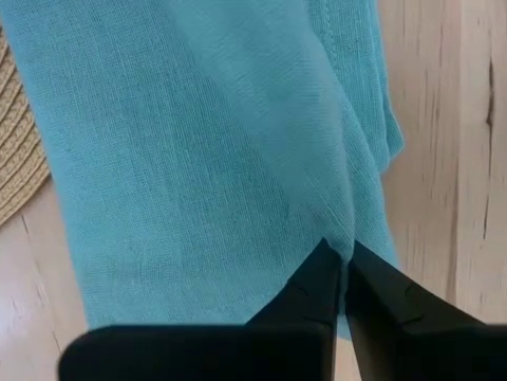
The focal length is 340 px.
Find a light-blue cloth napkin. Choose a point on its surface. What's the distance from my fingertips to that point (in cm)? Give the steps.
Where the fingertips would meet: at (338, 250), depth ≈ 10.9 cm
Light-blue cloth napkin: at (210, 104), depth ≈ 12.4 cm
Forward = object depth - fingertip depth = 12.4 - 10.9 = 1.5 cm
Right of the fingertips ≈ -4.5 cm
Down from the fingertips ≈ -5.0 cm
Straight-line distance = √(forward² + right² + down²) = √(1.5² + (-4.5)² + (-5.0)²) = 6.9 cm
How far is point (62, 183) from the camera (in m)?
0.13
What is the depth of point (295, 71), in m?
0.11
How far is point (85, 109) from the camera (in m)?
0.12
